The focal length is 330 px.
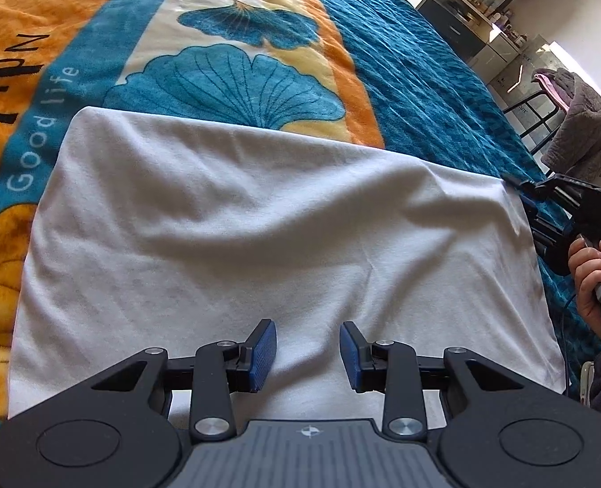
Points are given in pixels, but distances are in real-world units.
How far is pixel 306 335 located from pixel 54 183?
155mm

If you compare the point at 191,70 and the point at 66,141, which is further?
the point at 191,70

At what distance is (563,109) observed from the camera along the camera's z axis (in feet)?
3.685

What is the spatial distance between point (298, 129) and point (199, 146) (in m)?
0.092

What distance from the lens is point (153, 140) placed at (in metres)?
0.174

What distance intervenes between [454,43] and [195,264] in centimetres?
214.9

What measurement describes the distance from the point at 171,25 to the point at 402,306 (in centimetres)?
32.1

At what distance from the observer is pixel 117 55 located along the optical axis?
20.6cm

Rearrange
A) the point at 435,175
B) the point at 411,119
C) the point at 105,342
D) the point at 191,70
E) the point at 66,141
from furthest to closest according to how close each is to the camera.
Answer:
the point at 411,119 → the point at 435,175 → the point at 191,70 → the point at 66,141 → the point at 105,342

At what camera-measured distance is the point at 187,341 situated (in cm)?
14.0

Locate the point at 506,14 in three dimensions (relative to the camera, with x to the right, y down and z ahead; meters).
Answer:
(1.486, -1.696, 1.624)

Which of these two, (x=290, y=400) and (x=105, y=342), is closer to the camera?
(x=105, y=342)

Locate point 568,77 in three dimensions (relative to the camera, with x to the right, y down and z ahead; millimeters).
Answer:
(1398, -896, 1141)

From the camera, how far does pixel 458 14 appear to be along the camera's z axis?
1.571 m

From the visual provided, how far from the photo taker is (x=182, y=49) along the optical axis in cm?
23.8

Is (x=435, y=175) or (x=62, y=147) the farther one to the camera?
(x=435, y=175)

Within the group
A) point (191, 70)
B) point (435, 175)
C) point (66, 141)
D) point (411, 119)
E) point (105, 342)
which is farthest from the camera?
point (411, 119)

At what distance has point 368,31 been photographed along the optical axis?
47.7cm

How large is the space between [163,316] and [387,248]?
157mm

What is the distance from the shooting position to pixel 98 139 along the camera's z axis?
15.2 cm

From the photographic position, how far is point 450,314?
0.225m

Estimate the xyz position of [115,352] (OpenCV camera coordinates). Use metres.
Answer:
(-0.079, 0.045, 0.119)

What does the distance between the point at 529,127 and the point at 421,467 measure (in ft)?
7.297
